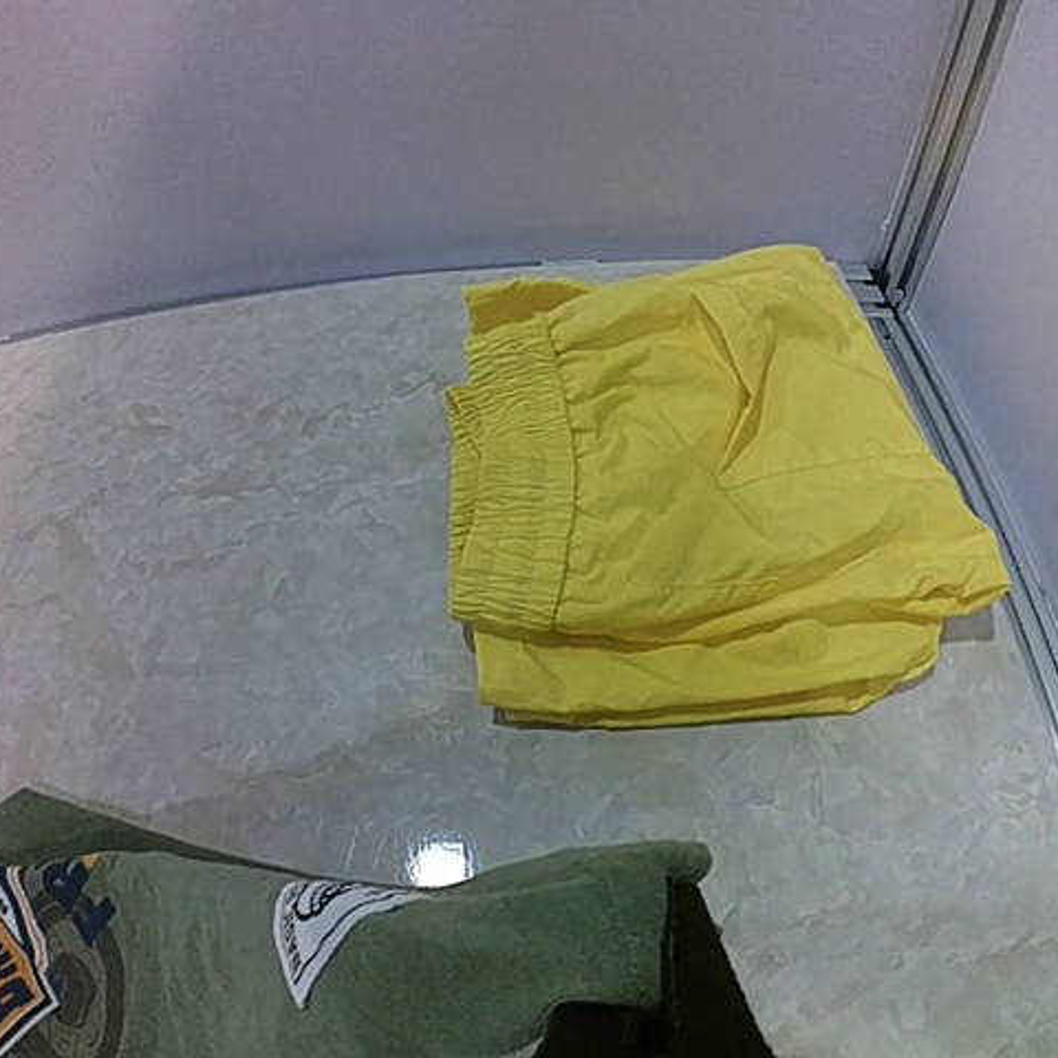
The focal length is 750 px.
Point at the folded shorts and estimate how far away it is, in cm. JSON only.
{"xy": [704, 488], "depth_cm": 35.9}
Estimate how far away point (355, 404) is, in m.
0.441
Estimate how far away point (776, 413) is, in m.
0.412
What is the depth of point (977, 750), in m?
0.344
